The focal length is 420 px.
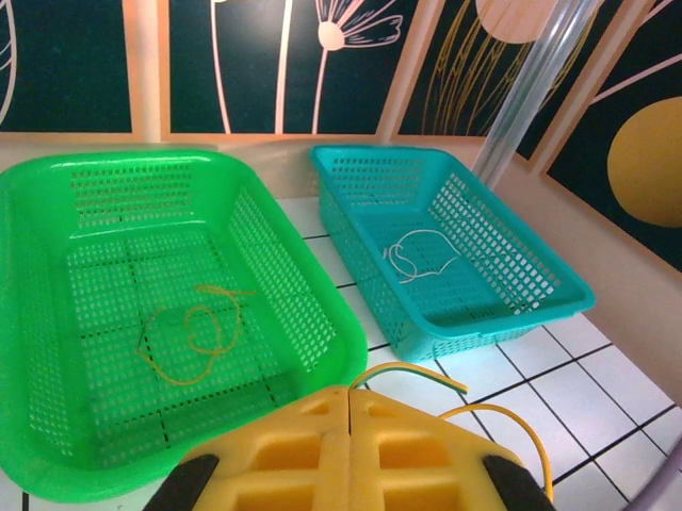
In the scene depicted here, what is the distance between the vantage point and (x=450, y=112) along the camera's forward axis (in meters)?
0.70

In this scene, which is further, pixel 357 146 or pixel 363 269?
pixel 357 146

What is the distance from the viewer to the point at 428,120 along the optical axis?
696 millimetres

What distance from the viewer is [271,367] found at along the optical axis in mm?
432

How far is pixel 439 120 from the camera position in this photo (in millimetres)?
707

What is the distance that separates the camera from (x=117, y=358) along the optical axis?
15.71 inches

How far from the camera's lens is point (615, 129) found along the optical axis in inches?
24.90

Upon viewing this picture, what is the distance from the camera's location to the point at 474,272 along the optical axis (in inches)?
24.93

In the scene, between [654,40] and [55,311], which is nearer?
[55,311]

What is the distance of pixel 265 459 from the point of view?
0.07m

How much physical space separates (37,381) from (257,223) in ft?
0.87

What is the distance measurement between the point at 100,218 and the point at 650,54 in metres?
0.76

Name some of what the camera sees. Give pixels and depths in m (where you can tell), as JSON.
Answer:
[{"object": "green basket", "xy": [320, 352], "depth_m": 0.407}, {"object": "yellow-green cable", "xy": [426, 372]}, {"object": "whitish cable", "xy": [418, 261]}, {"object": "teal basket", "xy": [485, 325], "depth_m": 0.410}, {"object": "loose yellow cable", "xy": [217, 350]}]

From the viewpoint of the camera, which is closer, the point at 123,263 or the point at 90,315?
the point at 90,315

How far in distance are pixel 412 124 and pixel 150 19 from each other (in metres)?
0.41

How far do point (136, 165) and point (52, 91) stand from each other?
106 millimetres

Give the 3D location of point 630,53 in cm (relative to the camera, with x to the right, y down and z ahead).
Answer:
(41.9, -29.4, 60.0)

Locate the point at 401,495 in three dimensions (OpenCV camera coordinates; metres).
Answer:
(0.009, 0.033, 0.058)
